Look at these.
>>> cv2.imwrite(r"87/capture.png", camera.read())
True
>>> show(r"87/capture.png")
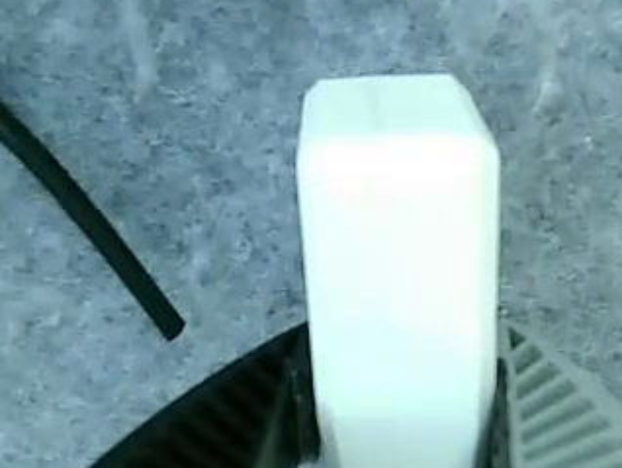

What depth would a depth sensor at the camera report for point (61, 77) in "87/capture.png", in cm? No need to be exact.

13

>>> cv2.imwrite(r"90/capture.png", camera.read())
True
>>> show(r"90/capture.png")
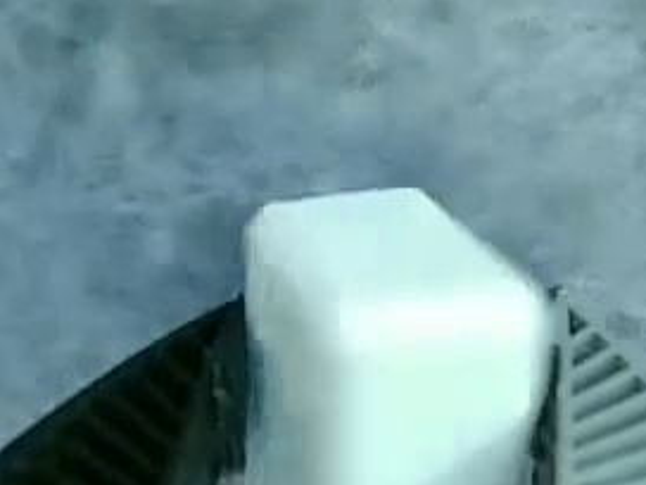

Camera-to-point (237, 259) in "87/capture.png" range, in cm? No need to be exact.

15

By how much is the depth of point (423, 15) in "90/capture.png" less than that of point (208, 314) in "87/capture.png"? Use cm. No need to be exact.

4

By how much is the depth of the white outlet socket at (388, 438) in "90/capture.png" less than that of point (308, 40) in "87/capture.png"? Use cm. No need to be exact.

2

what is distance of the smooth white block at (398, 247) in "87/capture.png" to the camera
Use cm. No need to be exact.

10

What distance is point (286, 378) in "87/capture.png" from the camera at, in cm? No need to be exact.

12

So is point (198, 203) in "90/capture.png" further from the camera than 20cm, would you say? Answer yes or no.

No

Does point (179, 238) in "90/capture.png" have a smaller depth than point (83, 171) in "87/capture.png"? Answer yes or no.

Yes

